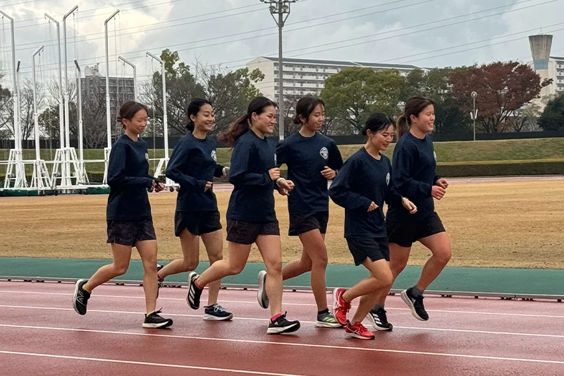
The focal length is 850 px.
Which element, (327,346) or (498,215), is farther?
(498,215)

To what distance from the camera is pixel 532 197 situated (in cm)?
2769

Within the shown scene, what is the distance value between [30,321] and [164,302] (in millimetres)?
1739

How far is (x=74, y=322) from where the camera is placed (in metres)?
8.47

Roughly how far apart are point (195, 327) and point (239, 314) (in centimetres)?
82

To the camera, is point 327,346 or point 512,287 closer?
point 327,346

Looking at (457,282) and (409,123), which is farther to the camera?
(457,282)

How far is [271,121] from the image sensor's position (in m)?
7.64

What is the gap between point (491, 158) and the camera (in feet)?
217

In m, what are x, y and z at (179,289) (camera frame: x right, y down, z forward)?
(-1.32, 1.31, 10.98)

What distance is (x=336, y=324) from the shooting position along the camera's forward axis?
25.2 ft

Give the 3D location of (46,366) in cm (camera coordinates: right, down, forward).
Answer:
(-178, 135, 646)

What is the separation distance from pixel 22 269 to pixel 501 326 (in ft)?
27.7

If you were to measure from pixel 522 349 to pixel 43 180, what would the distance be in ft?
141

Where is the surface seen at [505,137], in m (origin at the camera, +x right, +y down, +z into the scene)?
(19.08, -4.27, 72.69)

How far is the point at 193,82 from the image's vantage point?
7631cm

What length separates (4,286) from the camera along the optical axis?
11.7 meters

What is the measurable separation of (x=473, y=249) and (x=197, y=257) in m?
7.22

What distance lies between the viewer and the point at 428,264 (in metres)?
7.67

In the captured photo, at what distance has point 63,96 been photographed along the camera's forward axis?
48.1 m

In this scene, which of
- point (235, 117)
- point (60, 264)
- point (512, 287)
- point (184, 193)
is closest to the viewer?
point (184, 193)

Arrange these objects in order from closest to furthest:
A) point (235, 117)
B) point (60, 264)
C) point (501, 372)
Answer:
point (501, 372) < point (60, 264) < point (235, 117)

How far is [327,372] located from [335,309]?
176 centimetres
